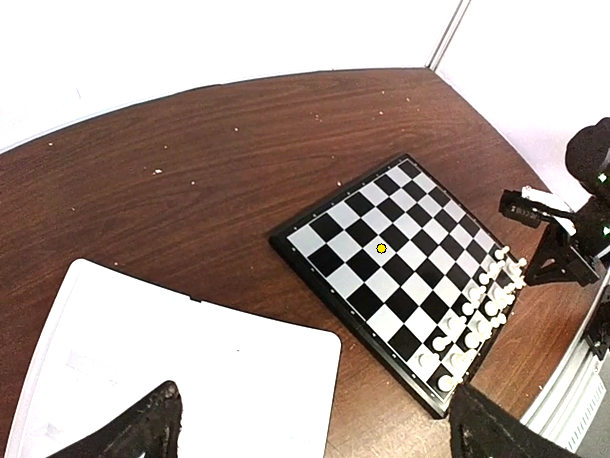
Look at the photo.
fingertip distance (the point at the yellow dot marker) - 31cm
